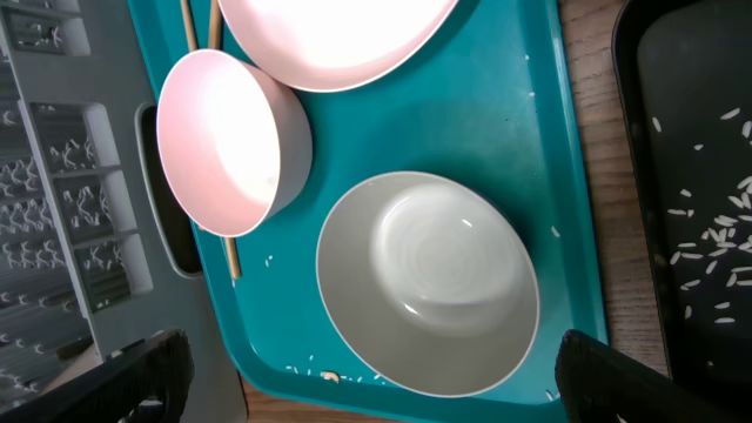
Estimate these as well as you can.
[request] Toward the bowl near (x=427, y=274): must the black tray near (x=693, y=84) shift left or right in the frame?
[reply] Left
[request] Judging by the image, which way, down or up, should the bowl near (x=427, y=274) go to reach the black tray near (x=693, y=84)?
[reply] Up
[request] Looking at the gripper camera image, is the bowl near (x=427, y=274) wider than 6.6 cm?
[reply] Yes
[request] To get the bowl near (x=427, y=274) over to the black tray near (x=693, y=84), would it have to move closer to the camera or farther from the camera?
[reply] Closer
